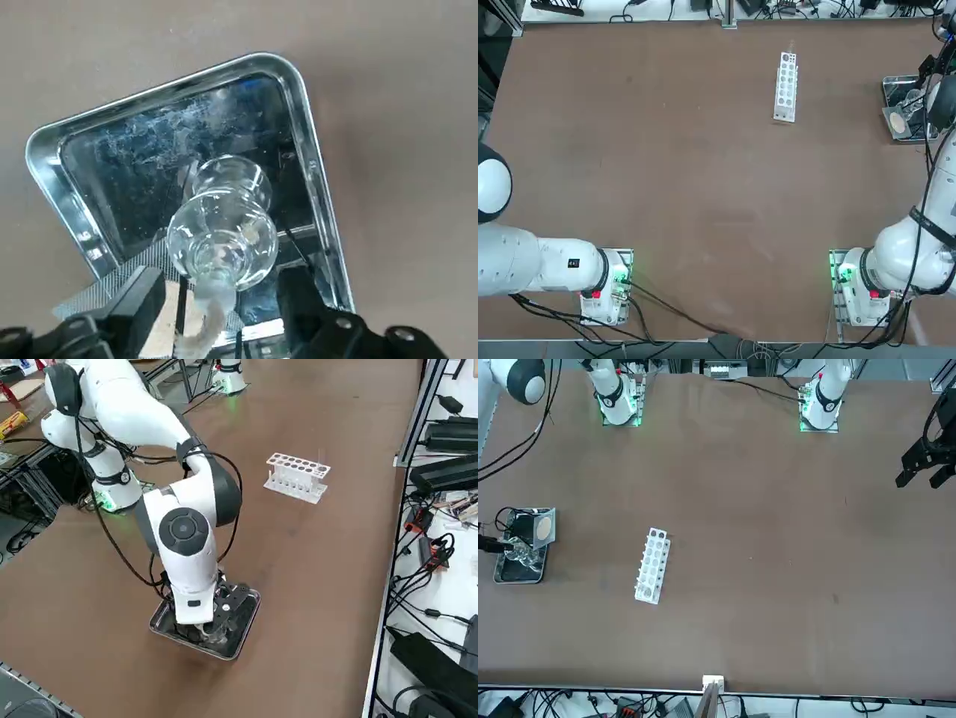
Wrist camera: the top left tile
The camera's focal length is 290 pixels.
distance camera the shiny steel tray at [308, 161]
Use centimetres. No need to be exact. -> ~22 centimetres.
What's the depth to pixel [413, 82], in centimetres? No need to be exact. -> ~20 centimetres.
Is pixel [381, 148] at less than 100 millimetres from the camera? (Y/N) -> N.
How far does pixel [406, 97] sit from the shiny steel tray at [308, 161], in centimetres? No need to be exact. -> ~8 centimetres.
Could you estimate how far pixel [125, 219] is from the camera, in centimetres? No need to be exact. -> ~25 centimetres.
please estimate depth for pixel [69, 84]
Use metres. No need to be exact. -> ~0.21 metres.
